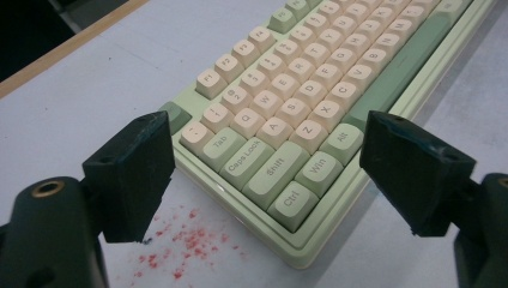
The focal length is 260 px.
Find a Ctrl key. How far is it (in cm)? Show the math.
Position in the image: (290, 209)
Opposite edges: (279, 222), (307, 188)
Apparent size = √((307 - 279)² + (222 - 188)²) = 44 px
True size ≈ 2.3 cm
Depth = focal length · true size / apparent size = 260 · 2.3 / 44 = 13.6 cm
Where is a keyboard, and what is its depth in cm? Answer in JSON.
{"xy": [343, 58], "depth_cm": 18.1}
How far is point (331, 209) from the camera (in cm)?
13.4
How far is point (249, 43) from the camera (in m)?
0.201
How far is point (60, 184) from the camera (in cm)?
7.1
